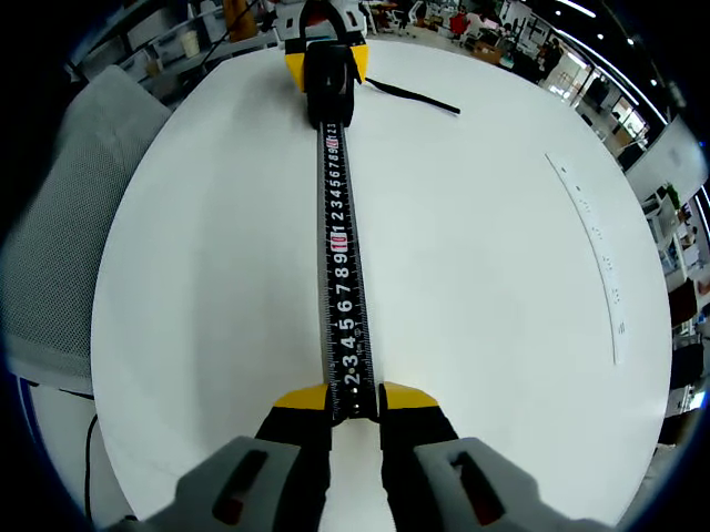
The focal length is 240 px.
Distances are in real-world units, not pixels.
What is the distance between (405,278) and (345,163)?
10.1 cm

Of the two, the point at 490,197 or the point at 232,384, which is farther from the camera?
the point at 490,197

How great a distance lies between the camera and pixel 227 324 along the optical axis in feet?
0.428

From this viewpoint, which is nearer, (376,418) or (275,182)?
(376,418)

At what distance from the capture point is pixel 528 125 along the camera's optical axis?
24.8 centimetres

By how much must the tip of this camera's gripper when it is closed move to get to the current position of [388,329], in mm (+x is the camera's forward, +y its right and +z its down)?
(11, 14, -29)

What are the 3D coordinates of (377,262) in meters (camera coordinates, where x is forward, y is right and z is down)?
(0.150, 0.012, -0.008)

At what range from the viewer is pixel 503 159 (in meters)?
0.201

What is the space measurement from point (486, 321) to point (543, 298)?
66mm

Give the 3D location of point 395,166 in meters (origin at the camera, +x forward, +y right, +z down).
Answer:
(0.180, 0.030, -0.090)

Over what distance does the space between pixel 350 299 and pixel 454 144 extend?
0.627ft

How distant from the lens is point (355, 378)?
0.114m

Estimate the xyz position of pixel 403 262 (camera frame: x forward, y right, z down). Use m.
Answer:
(0.151, 0.029, -0.008)

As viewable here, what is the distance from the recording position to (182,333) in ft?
0.410

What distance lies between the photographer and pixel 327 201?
155 mm

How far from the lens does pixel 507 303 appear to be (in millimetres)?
146

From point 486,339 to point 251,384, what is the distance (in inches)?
6.01

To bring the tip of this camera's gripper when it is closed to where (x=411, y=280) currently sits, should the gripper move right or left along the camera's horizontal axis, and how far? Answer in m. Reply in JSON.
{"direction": "right", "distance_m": 0.029}

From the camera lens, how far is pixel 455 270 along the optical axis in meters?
0.152

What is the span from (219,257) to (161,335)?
3.00 inches

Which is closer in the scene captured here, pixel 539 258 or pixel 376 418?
pixel 376 418

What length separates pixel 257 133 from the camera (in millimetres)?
191

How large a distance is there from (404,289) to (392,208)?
6.1 cm

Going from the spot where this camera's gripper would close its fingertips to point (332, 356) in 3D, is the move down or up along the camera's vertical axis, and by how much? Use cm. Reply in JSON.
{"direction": "up", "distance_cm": 1.9}

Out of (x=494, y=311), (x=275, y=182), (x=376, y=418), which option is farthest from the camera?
(x=275, y=182)

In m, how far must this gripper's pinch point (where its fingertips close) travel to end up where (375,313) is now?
0.042

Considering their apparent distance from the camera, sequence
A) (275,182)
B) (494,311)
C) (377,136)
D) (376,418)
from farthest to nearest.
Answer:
1. (377,136)
2. (275,182)
3. (494,311)
4. (376,418)
